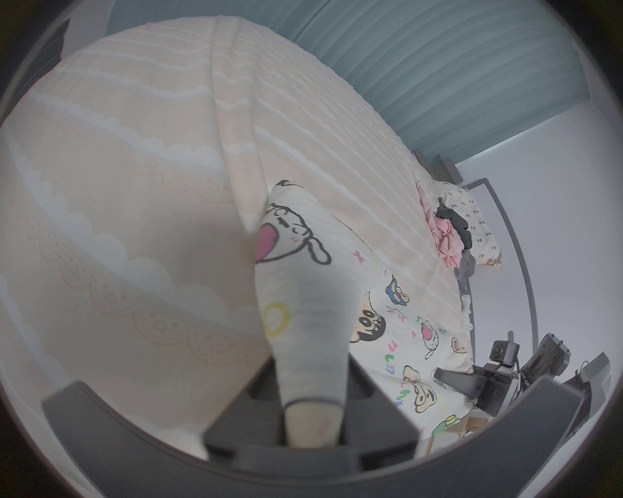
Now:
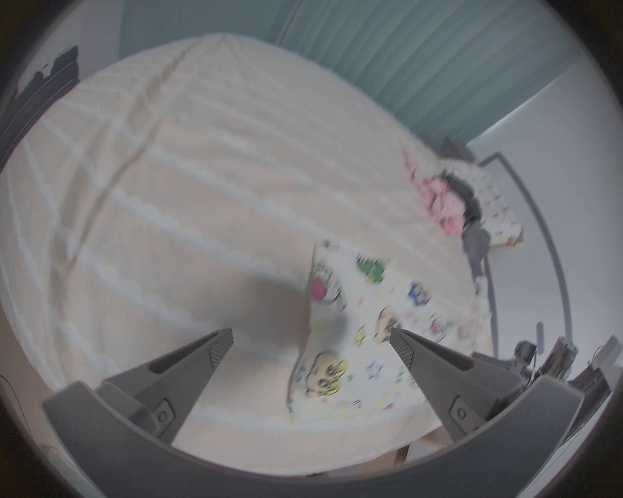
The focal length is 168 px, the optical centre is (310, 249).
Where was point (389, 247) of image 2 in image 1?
[427, 302]
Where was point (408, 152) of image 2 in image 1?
[421, 188]
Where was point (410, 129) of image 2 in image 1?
[407, 145]
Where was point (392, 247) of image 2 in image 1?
[428, 301]
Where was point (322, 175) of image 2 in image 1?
[394, 251]
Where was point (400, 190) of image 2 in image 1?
[425, 239]
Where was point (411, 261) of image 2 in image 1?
[435, 306]
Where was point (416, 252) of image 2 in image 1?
[436, 297]
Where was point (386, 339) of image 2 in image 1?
[434, 376]
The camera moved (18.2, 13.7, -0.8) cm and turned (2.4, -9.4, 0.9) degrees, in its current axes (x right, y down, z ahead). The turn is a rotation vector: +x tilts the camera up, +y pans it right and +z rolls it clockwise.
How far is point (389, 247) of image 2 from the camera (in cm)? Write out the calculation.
Match in image 1: (427, 302)
Lens distortion: too large to triangulate
Estimated depth: about 29.0 cm
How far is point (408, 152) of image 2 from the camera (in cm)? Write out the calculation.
Match in image 1: (421, 188)
Lens distortion: too large to triangulate
Estimated depth: about 55.4 cm
